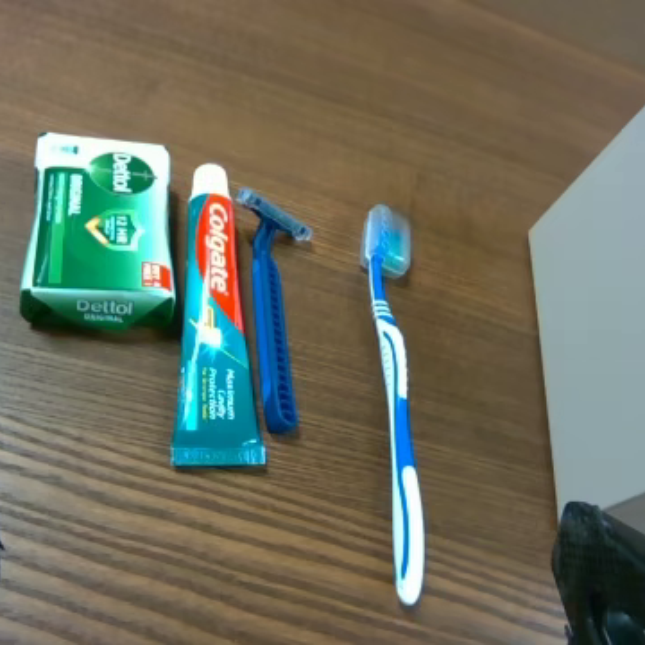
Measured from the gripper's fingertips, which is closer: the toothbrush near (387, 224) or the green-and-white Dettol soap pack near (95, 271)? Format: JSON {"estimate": "green-and-white Dettol soap pack"}
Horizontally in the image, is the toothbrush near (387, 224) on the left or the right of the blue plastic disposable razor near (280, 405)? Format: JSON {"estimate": "right"}
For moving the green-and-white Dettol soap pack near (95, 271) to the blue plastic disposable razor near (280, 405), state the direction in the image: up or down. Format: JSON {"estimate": "down"}
